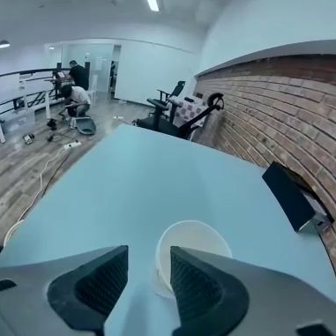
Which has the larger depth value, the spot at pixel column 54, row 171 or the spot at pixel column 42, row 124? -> the spot at pixel column 42, row 124
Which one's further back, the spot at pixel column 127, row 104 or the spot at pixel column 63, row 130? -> the spot at pixel column 127, row 104
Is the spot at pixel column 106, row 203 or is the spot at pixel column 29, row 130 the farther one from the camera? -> the spot at pixel column 29, row 130
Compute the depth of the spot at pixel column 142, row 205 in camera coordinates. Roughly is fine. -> 22 cm
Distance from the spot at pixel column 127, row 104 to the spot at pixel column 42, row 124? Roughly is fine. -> 289 cm
